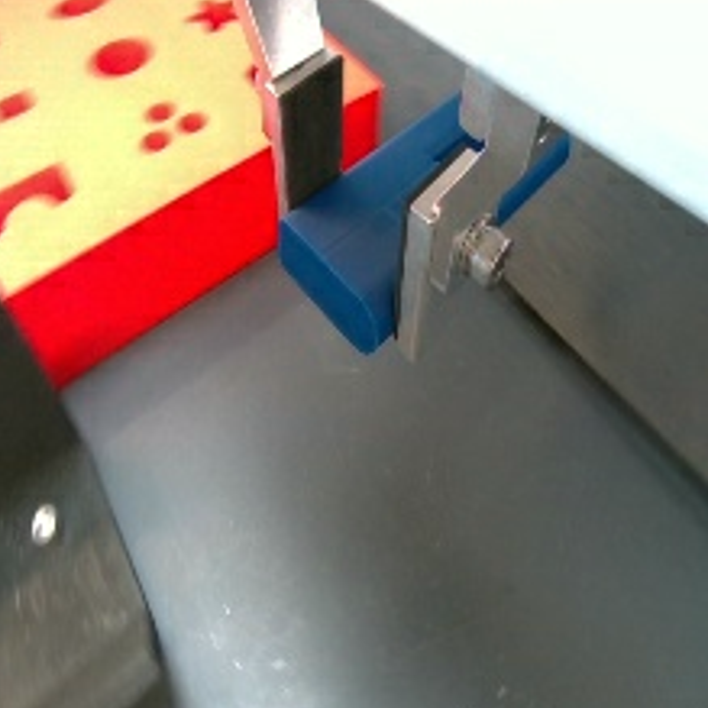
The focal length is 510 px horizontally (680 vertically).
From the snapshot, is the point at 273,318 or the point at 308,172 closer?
the point at 308,172

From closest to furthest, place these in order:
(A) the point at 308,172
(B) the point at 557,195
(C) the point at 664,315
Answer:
1. (A) the point at 308,172
2. (C) the point at 664,315
3. (B) the point at 557,195

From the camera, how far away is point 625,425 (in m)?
0.234

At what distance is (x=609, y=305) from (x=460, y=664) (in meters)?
0.139

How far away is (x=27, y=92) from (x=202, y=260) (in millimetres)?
128

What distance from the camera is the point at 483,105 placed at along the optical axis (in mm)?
104

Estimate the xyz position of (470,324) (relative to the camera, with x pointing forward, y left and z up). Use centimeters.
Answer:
(26.2, -6.0, 1.1)

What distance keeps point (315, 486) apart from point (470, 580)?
0.228 feet

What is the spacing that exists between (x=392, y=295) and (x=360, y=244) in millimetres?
15

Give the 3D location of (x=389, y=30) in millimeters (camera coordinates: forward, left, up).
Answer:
(323, -22, 154)

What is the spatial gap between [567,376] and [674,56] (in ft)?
0.678

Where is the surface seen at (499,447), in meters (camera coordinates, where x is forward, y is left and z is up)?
(0.228, -0.065, -0.032)

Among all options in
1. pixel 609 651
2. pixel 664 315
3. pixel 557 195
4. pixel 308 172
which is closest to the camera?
pixel 308 172

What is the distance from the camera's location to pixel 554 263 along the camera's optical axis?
252 millimetres

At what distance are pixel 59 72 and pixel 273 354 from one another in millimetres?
181

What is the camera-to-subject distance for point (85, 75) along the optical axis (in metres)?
0.283

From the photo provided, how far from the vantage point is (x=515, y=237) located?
0.868ft

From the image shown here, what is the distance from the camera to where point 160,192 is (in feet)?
0.763

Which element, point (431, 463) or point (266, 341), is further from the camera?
point (266, 341)

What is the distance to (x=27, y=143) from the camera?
0.252 m

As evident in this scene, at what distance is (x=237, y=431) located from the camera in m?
0.230

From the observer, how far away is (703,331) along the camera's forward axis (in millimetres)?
213

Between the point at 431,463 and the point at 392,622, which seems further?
the point at 431,463
